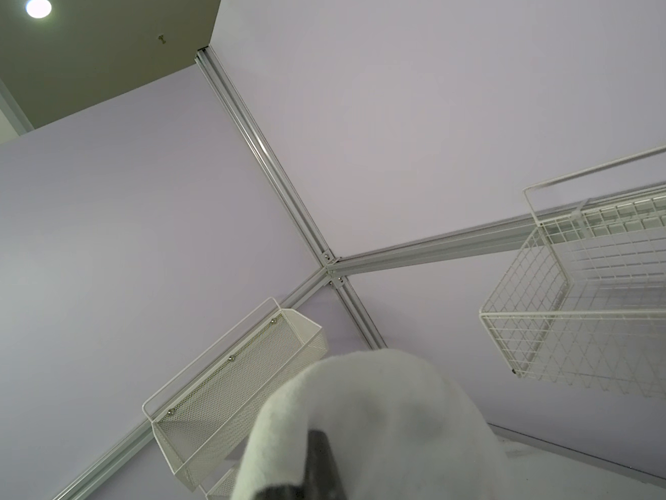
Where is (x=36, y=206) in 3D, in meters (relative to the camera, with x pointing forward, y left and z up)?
(0.548, 0.525, 0.072)

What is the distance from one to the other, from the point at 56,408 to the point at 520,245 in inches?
29.70

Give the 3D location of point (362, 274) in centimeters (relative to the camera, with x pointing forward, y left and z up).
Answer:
(77.9, -6.3, -5.2)

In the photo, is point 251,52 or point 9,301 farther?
point 251,52

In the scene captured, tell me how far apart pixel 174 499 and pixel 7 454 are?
11.09 inches

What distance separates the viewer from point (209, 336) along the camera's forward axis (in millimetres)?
673

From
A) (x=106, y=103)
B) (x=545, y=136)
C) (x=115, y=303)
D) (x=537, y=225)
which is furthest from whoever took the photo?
(x=106, y=103)

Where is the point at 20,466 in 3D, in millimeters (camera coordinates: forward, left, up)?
(491, 505, -325)

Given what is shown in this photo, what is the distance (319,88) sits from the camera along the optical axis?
0.572m

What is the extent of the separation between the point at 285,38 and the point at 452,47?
293 mm

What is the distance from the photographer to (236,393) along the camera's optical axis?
0.661 metres

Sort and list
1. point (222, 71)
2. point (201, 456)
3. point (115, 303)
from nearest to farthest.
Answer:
point (201, 456) < point (115, 303) < point (222, 71)

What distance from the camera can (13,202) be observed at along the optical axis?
1.742ft

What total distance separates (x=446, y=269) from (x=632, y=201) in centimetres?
27.2

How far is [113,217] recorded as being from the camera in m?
0.609

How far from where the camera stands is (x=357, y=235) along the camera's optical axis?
714mm

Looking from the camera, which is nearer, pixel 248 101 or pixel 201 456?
pixel 201 456

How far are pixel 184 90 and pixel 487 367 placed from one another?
0.804 metres

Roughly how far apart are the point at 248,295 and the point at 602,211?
0.592 meters

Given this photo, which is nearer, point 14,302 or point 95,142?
point 14,302

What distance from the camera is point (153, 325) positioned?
0.620m

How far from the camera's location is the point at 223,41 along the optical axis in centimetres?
68.3

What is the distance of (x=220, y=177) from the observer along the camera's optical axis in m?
0.732
